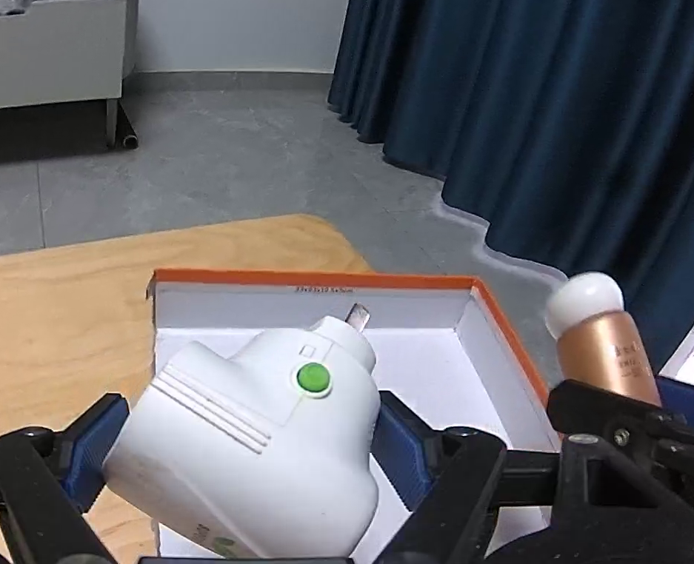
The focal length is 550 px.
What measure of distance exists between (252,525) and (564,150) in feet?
3.794

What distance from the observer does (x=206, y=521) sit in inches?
4.13

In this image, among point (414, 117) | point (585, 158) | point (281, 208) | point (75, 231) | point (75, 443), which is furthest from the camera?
point (414, 117)

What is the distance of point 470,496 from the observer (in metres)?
0.080

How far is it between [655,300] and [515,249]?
396 millimetres

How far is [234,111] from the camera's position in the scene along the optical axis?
1.589 metres

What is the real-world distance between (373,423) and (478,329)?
274mm

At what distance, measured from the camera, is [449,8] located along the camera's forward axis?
125.5 centimetres

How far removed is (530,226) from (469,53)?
0.467 metres

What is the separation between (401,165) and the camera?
1.545 m

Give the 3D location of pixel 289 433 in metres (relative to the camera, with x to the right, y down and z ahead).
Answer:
(-0.011, 0.031, 0.110)

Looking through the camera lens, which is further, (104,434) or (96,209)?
(96,209)

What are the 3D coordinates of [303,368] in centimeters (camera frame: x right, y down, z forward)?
(-1.0, 1.9, 12.4)

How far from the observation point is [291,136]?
1543 millimetres

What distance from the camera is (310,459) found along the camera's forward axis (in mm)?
109

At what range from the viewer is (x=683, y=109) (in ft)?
2.775

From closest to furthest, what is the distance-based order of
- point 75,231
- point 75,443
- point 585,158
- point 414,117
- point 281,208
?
point 75,443 → point 75,231 → point 585,158 → point 281,208 → point 414,117

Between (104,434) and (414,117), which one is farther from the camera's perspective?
(414,117)

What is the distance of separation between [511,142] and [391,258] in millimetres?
405

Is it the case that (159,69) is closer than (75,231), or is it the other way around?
(75,231)

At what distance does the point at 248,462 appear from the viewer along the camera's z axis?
0.104 m

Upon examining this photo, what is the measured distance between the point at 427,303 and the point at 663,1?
35.58 inches

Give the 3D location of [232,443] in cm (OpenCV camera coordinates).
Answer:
(-2.2, 3.2, 10.4)
